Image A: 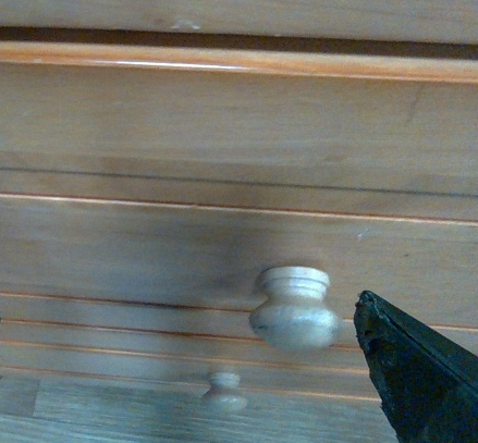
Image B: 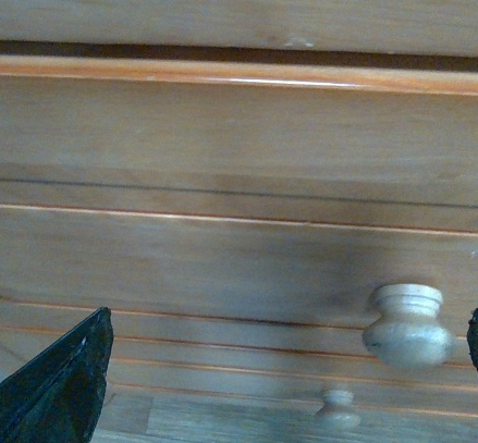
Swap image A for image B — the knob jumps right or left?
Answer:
Right
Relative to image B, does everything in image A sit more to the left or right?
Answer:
Left
